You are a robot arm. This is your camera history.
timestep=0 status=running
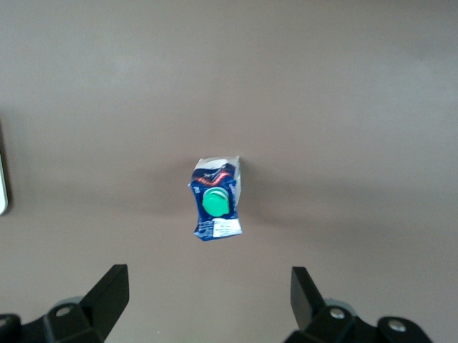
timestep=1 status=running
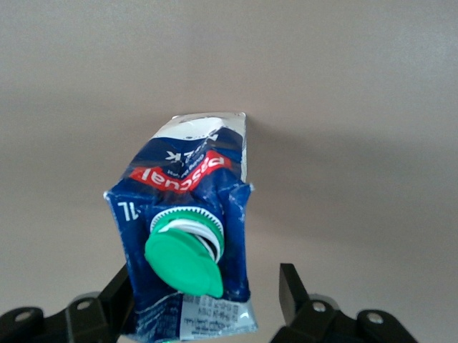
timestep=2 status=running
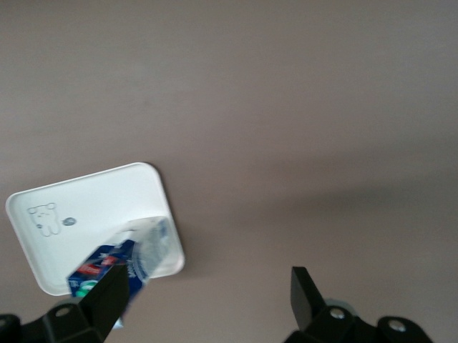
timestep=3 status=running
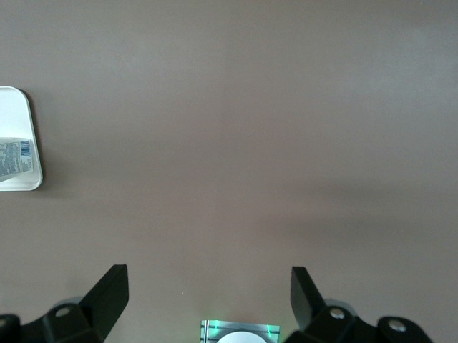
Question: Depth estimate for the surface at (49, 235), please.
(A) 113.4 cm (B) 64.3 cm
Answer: B

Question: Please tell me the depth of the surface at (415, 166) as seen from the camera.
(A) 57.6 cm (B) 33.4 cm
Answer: A

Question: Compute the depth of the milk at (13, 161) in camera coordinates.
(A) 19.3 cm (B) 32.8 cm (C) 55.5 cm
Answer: C

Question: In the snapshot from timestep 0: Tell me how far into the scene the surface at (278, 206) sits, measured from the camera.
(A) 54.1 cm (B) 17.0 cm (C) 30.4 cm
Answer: A

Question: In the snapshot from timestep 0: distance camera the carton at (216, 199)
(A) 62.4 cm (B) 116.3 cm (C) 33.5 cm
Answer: C

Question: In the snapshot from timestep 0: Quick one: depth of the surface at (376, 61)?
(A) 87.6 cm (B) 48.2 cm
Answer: B

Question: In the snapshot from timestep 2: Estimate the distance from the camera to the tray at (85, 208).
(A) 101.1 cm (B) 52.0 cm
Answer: B

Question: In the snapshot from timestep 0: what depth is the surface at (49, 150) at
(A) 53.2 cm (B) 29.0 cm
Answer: A

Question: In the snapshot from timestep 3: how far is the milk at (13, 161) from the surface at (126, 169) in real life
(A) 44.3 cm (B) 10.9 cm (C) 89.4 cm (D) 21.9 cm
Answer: D

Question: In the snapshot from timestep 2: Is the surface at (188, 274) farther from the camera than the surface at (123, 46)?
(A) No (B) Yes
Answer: B

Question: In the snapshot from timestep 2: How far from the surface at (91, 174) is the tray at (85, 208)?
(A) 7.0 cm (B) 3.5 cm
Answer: A

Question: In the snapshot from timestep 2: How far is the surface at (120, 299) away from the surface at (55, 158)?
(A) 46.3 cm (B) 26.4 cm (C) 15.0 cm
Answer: A

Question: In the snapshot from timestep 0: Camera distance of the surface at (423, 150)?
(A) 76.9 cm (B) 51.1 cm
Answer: B

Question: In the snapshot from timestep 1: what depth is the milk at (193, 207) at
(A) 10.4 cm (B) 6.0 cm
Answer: A

